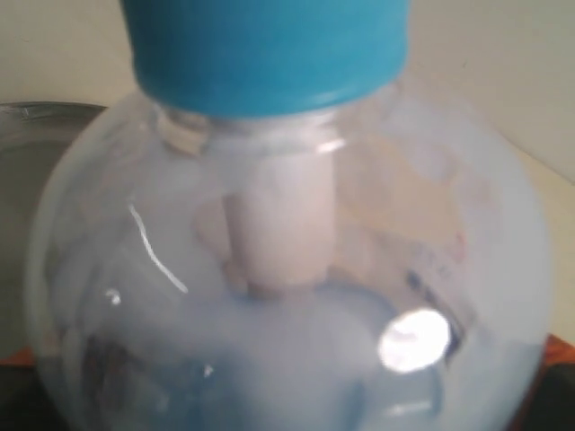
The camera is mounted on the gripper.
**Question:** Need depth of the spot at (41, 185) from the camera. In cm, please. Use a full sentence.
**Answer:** The spot at (41, 185) lies at roughly 29.1 cm from the camera.

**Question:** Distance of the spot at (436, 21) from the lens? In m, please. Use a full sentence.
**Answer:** Along the camera's viewing axis, the spot at (436, 21) is 0.470 m out.

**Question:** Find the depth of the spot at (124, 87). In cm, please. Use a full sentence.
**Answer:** The estimated depth of the spot at (124, 87) from the camera is 38.5 cm.

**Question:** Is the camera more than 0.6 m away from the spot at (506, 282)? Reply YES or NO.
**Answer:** NO.

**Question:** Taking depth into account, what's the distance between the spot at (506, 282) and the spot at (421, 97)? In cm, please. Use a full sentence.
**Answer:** A straight line from the spot at (506, 282) to the spot at (421, 97) would be 21.8 cm long.

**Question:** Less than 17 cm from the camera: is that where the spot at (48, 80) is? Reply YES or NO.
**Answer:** NO.

